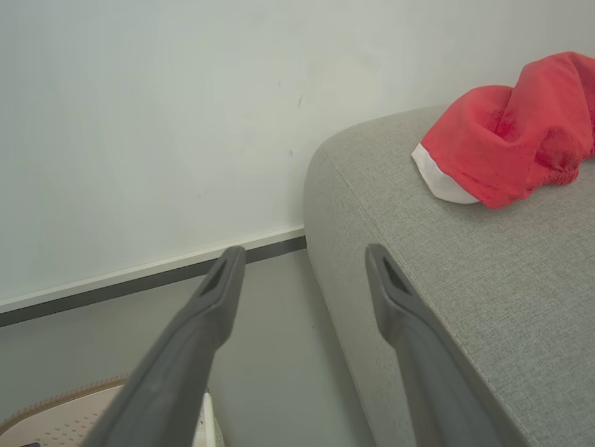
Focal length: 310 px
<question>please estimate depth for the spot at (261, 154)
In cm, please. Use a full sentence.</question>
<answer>Along the camera's viewing axis, the spot at (261, 154) is 62.1 cm out.</answer>
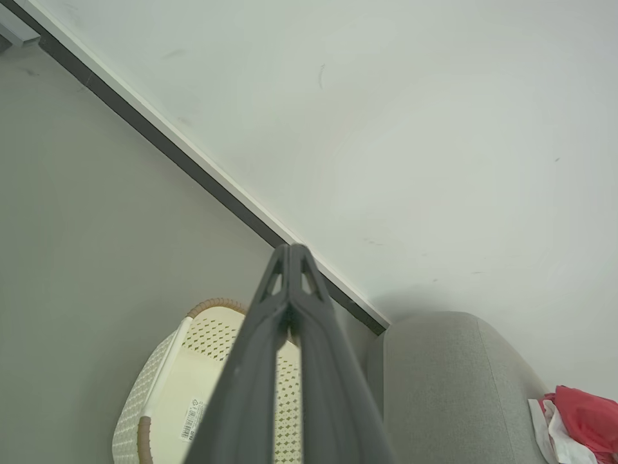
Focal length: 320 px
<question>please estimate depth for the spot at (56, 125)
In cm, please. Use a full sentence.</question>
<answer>Along the camera's viewing axis, the spot at (56, 125) is 52.3 cm out.</answer>
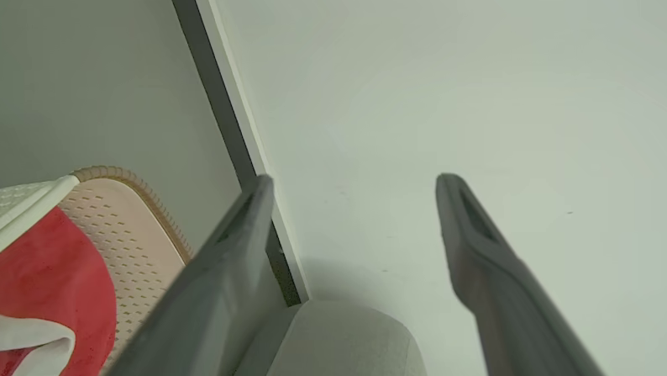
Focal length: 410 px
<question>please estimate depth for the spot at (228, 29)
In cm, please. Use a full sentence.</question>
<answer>Along the camera's viewing axis, the spot at (228, 29) is 63.9 cm out.</answer>
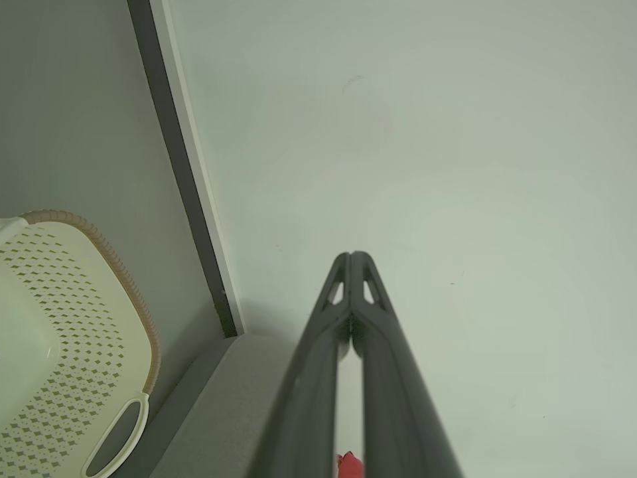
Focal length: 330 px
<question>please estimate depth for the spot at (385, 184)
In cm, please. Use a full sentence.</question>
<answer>Along the camera's viewing axis, the spot at (385, 184) is 58.5 cm out.</answer>
